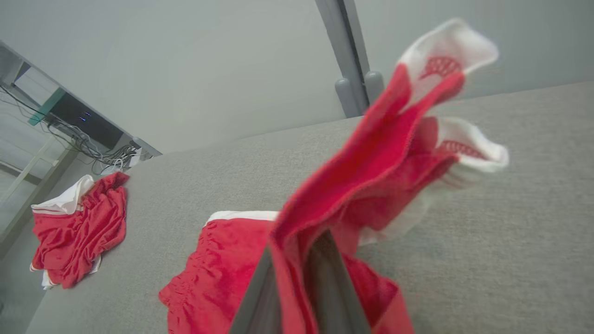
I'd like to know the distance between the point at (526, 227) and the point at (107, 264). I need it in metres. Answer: roughly 0.498 metres
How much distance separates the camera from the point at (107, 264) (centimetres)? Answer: roughly 34.4 centimetres
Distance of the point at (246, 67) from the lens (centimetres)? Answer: roughly 57.8 centimetres
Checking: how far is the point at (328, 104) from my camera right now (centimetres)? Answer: roughly 62.0 centimetres
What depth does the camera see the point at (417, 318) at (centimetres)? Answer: roughly 14.8 centimetres
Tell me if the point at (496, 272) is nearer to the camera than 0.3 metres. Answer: yes
